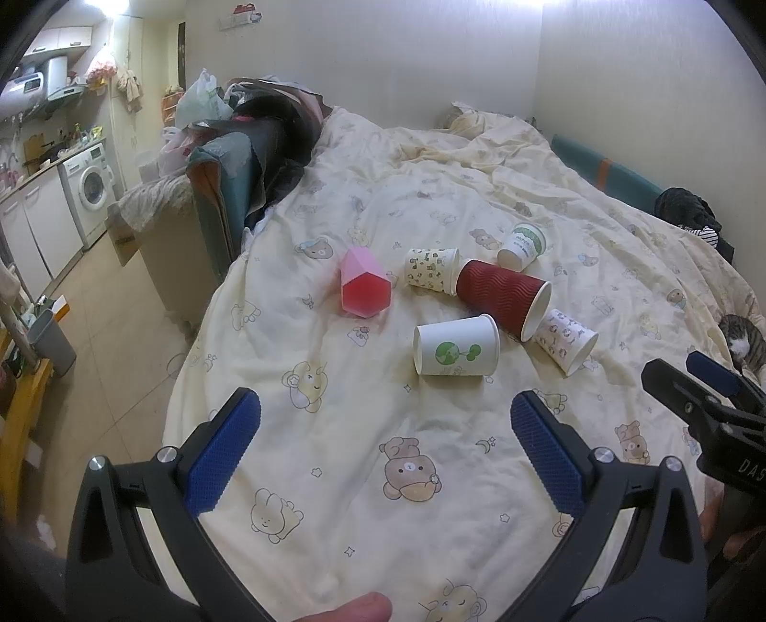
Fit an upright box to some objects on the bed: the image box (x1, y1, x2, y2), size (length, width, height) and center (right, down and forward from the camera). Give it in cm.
- white paper cup: [413, 314, 500, 376]; [8.7, 4.4, 6.0]; [7.4, 4.6, 30.3] cm

